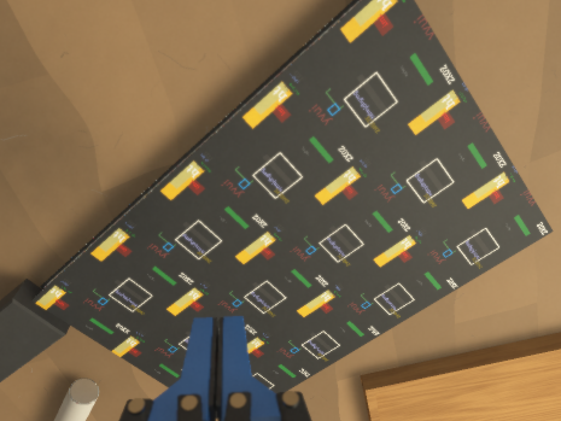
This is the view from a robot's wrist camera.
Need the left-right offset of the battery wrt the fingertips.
9.6 centimetres to the left

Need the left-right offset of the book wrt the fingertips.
4.2 centimetres to the right

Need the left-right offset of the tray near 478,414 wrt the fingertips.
17.9 centimetres to the right

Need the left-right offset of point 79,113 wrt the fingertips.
6.1 centimetres to the left

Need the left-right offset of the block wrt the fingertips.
11.7 centimetres to the left

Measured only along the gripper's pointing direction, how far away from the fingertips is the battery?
about 4.5 centimetres

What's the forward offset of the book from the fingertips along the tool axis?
about 5.3 centimetres

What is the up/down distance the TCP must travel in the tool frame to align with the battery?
12.0 centimetres down

